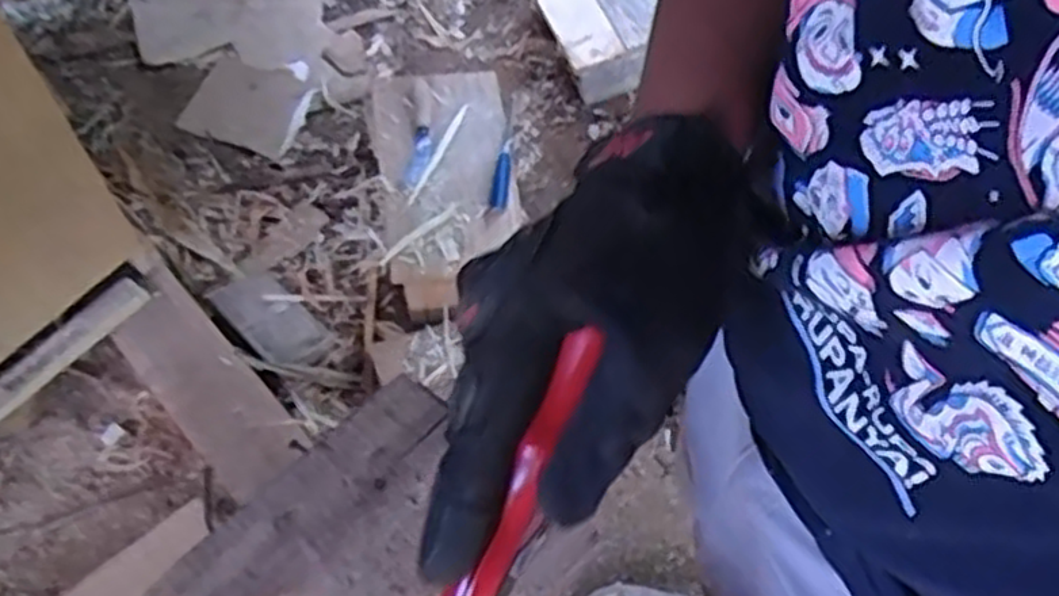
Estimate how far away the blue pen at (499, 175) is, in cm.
135.5
